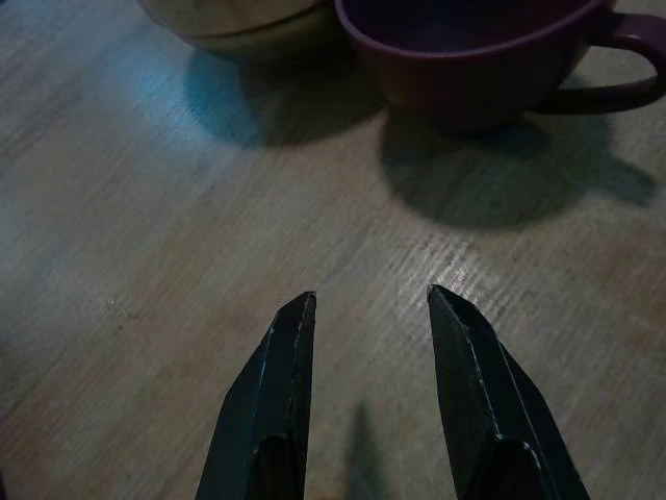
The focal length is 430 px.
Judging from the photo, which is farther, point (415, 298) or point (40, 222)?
point (40, 222)

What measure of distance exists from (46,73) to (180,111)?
16.8 cm

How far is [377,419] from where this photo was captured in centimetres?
14.7

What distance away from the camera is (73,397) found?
0.621ft

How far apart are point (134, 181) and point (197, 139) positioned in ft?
0.142

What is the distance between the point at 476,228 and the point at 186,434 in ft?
0.457

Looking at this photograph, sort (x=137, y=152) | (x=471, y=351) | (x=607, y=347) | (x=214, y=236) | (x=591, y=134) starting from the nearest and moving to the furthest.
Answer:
(x=471, y=351), (x=607, y=347), (x=591, y=134), (x=214, y=236), (x=137, y=152)

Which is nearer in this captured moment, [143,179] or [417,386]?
[417,386]

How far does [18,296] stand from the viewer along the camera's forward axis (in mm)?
231

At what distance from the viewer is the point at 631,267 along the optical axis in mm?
143

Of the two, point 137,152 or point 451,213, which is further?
point 137,152

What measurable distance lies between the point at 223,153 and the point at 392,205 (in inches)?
4.02

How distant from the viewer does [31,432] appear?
0.617 ft

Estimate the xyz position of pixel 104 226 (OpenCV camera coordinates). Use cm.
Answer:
(-12.8, -1.2, 23.3)

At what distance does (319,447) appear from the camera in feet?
0.486

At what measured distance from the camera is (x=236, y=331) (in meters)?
0.179

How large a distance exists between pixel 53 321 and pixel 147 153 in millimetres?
104

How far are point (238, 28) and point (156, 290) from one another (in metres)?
0.125

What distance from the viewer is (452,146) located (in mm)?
185

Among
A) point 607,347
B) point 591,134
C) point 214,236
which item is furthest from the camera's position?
point 214,236

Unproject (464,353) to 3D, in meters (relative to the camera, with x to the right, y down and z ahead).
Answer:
(0.024, 0.020, 0.080)

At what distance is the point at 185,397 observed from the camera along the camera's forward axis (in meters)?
0.173

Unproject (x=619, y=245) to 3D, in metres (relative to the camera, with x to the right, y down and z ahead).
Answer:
(0.099, -0.001, 0.147)
